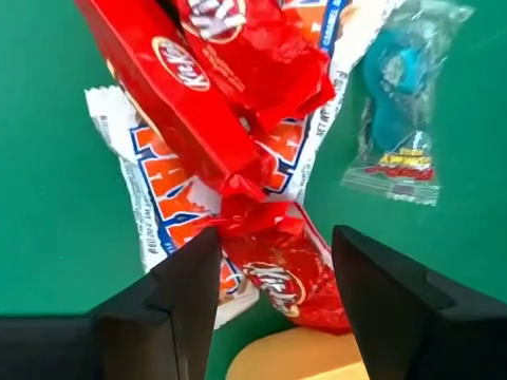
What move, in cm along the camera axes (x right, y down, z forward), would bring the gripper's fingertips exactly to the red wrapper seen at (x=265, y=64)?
[-0.4, -5.3, -1.4]
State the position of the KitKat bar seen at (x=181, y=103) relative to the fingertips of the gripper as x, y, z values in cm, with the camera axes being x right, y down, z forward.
[-2.7, -4.1, -2.0]
